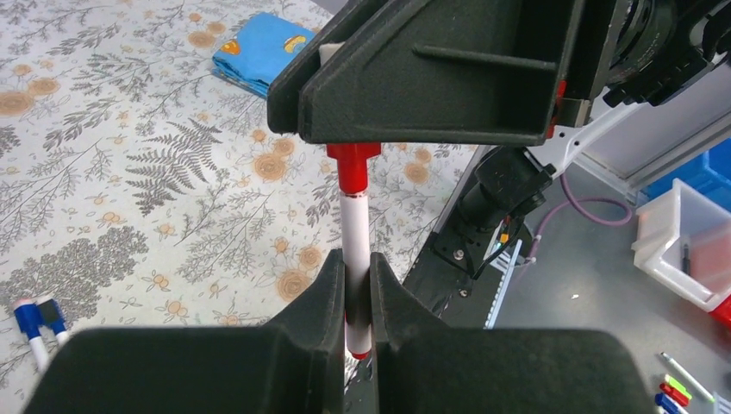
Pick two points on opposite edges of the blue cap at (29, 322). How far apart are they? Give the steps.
Actual span ≈ 3.6 cm
Edge pixels: (22, 300), (35, 336)
Apparent span = √((35 - 22)² + (336 - 300)²) = 38 px
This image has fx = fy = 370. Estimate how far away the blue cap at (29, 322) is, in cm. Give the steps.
Depth = focal length · actual span / apparent span = 370 · 3.6 / 38 = 35.1 cm
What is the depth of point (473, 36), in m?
0.106
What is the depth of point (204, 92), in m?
0.538
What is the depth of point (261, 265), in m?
0.437
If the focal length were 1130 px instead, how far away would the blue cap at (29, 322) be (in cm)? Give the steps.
Depth = focal length · actual span / apparent span = 1130 · 3.6 / 38 = 107.1 cm
